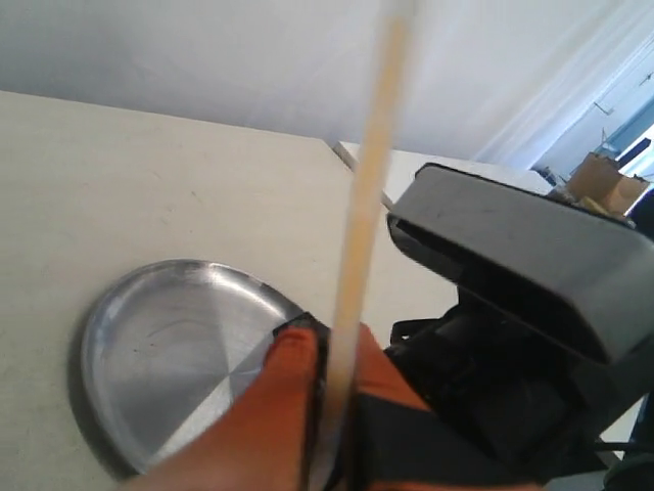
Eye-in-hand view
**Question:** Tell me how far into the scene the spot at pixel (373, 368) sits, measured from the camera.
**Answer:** 9.2 centimeters

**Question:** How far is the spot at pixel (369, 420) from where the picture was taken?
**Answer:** 7.6 centimeters

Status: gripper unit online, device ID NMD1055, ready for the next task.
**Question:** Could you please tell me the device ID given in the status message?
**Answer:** The device ID is NMD1055.

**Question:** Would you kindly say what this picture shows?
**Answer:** The picture shows a close view of a tabletop with a shiny metal plate, partly blocked by orange and black gripper parts and a blurry light-coloured stick, with a black and grey device to the right.

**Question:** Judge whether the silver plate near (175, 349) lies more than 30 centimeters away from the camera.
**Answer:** yes

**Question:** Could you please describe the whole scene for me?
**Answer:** A round, shiny metal plate rests on a pale tabletop, with a blurry light-coloured stick and orange and black gripper parts in front of it. A bulky black and grey device is on the right. Behind the table there is a pale wall or covering, and a brown cardboard box can be seen in the background at the far right.

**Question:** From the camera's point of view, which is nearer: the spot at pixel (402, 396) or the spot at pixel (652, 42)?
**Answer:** the spot at pixel (402, 396)

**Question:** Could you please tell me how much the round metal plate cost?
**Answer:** Sorry, the photo can't show its price.

